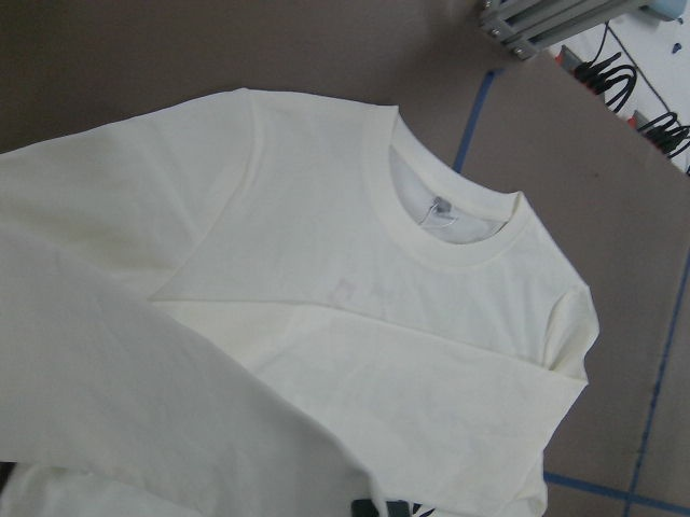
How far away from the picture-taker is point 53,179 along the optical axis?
1.013ft

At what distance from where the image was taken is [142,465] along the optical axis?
8.64 inches

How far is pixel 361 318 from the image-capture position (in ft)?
1.363

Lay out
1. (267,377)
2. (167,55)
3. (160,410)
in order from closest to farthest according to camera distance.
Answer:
(160,410) → (167,55) → (267,377)

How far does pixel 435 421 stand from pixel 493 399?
0.230ft

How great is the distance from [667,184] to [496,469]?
425 mm

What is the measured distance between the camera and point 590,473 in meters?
0.563

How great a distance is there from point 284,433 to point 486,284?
12.87 inches

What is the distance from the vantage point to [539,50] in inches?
18.76

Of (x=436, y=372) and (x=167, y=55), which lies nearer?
(x=167, y=55)

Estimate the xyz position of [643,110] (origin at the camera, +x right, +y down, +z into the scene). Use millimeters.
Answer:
(448, -228, 752)

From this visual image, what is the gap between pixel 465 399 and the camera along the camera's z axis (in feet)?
1.530

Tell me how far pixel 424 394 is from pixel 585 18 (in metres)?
0.350

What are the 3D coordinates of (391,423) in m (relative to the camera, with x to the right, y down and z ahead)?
(0.040, 0.139, 0.429)

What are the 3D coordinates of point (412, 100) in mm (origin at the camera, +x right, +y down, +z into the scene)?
(59, -141, 441)

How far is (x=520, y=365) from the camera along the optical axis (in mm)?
500

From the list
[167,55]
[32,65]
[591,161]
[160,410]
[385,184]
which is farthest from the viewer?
[591,161]

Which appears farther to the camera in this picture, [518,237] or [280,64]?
[518,237]

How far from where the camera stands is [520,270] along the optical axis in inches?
19.86

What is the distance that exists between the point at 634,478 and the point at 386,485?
0.367 meters

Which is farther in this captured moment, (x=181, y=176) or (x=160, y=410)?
(x=181, y=176)

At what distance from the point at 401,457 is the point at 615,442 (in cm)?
30.8

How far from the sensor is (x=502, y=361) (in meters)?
0.490
